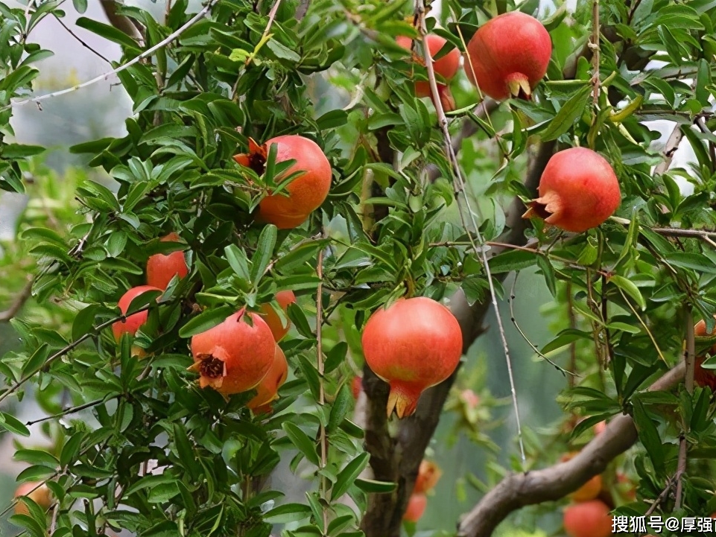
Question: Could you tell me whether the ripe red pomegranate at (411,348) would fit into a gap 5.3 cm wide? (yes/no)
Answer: no

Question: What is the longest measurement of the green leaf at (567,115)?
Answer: 5.9 cm

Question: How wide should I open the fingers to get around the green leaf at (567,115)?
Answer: 1.6 cm

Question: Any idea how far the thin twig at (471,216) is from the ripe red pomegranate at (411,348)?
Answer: 11.4 cm

